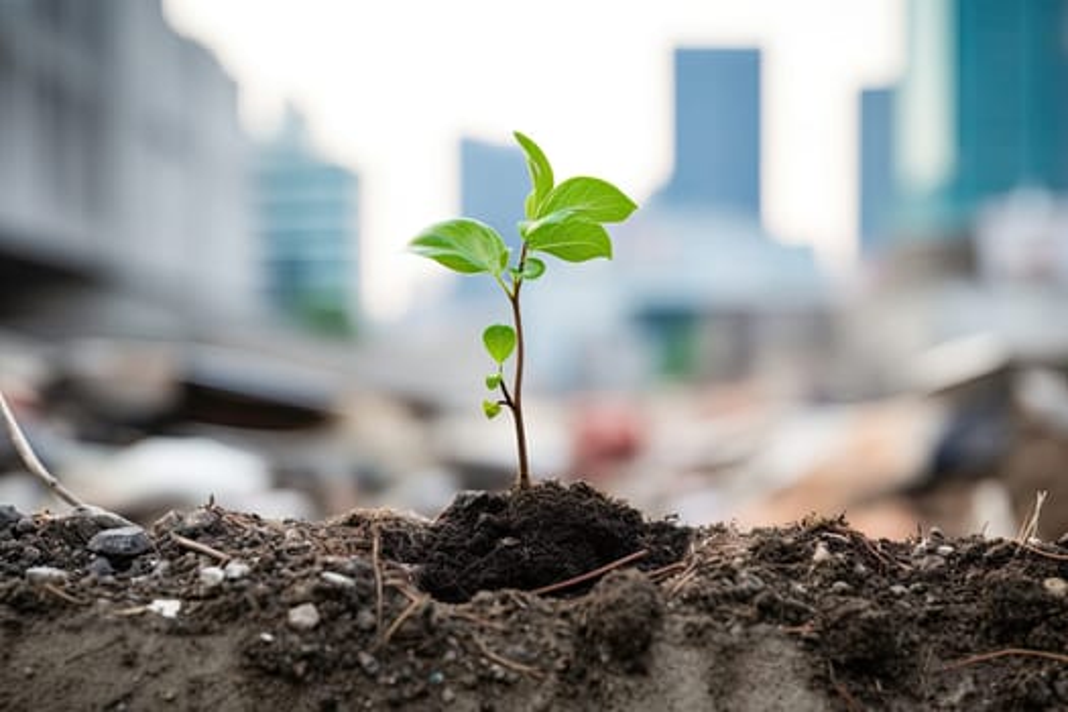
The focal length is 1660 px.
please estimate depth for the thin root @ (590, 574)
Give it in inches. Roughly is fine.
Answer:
25 in.
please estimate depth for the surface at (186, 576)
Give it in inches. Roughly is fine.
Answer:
24 in.
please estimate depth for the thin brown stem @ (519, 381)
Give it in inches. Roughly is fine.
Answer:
25 in.
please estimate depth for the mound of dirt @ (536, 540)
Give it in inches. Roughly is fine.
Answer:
26 in.
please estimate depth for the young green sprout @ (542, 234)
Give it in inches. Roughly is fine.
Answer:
25 in.
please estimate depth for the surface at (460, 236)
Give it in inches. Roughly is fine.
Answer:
25 in.
